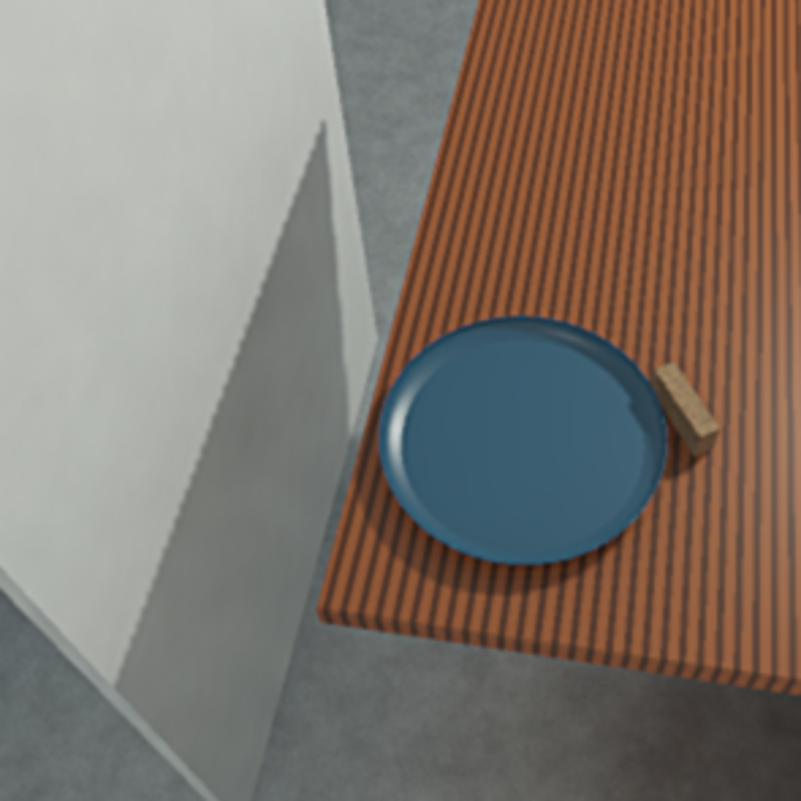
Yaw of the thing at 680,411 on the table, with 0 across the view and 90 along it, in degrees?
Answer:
68
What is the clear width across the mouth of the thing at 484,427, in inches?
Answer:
9
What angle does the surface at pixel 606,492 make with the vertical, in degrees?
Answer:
90
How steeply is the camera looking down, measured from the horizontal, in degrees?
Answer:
57
